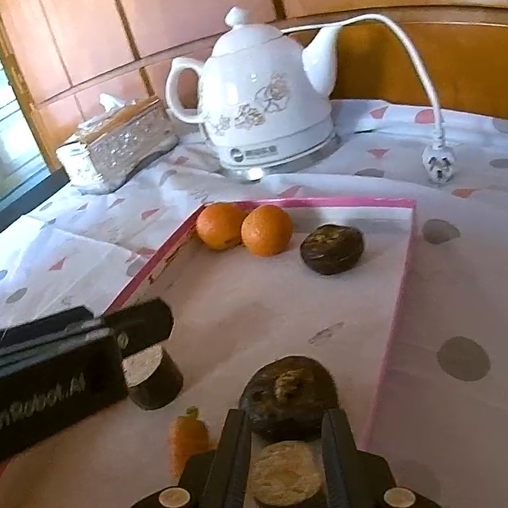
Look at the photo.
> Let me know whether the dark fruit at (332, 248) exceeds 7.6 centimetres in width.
No.
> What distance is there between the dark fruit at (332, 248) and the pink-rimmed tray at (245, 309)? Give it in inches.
2.8 inches.
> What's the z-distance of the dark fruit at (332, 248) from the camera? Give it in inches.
10.3 inches.
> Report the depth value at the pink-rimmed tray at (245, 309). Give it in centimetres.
27.1 centimetres.
